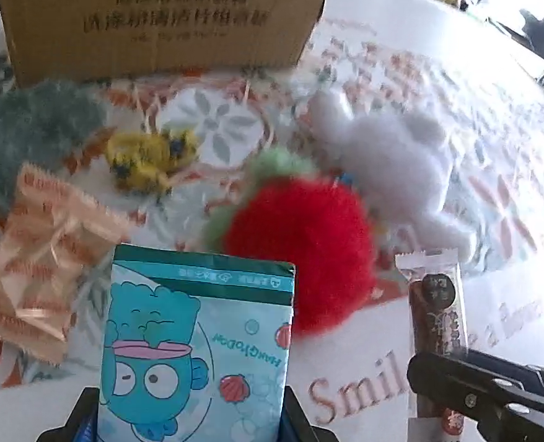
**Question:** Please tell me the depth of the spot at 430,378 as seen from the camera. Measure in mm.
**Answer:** approximately 135 mm

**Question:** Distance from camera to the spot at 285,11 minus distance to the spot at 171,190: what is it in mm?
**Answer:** approximately 51 mm

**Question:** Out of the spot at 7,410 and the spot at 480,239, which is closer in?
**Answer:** the spot at 7,410

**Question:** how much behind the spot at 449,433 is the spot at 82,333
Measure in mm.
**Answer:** approximately 31 mm

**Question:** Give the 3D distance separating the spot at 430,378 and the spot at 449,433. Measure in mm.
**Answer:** approximately 28 mm

